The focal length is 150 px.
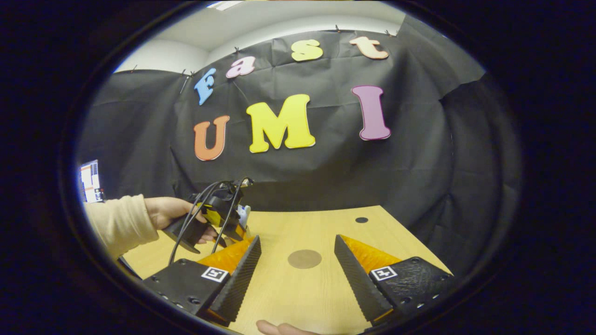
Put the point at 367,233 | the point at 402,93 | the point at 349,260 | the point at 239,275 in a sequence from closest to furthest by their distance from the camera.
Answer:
the point at 239,275 < the point at 349,260 < the point at 367,233 < the point at 402,93

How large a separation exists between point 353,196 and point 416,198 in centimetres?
33.9

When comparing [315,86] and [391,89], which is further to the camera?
[315,86]

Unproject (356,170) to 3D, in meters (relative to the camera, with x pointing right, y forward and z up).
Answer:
(0.264, 0.660, 0.008)

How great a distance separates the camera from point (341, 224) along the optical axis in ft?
1.713

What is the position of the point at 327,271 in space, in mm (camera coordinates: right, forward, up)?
(63, 267, -256)

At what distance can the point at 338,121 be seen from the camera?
639 millimetres

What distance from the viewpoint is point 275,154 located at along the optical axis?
765mm

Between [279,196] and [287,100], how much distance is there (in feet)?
1.896

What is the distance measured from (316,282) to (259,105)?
2.962ft

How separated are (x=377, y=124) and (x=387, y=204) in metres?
0.438

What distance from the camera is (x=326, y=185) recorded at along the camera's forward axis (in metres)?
0.715

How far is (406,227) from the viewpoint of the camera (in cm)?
59.6

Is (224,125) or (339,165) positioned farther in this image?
(224,125)

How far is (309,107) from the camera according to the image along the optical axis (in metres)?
0.679

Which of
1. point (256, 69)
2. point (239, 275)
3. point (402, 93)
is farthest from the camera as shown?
point (256, 69)

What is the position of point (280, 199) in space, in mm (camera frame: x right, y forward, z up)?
(-105, 784, -171)

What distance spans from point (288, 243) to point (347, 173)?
0.438m

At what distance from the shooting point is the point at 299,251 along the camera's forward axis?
0.364 m

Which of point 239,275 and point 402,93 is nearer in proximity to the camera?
point 239,275

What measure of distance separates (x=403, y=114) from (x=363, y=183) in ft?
1.419

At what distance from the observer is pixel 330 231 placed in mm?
471

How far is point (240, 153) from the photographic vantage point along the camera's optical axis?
2.681ft
